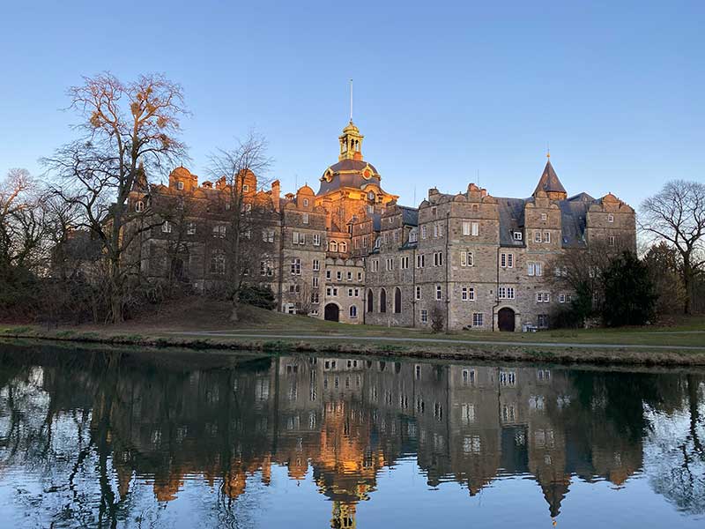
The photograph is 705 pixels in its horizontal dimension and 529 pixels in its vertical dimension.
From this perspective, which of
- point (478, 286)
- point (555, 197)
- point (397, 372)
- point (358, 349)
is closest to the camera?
point (397, 372)

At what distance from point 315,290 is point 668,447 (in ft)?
159

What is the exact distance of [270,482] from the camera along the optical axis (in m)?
10.0

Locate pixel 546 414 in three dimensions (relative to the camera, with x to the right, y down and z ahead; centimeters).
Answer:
(491, 380, 1625)

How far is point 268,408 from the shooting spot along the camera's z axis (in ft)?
53.3

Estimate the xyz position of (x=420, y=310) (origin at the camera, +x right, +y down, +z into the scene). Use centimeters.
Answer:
(587, 398, 5528)

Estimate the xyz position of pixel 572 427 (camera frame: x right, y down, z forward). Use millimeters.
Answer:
(5066, 3746, 14812)

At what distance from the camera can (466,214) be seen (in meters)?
52.5

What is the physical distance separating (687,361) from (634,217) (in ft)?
104

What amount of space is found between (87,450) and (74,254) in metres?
35.0

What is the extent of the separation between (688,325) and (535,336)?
42.8ft

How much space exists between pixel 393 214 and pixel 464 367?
118 ft

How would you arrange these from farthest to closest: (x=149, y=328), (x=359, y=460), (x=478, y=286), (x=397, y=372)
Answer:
1. (x=478, y=286)
2. (x=149, y=328)
3. (x=397, y=372)
4. (x=359, y=460)

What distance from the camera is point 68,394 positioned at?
58.3ft

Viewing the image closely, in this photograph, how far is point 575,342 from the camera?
107 feet

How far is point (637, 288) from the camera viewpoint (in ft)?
140

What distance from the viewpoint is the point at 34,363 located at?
974 inches

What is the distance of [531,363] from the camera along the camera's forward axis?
27.3m

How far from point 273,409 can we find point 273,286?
4167cm

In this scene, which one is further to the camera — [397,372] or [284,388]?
[397,372]

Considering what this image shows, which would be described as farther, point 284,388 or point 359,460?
point 284,388

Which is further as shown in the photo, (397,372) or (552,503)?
(397,372)

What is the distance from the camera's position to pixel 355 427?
1417cm
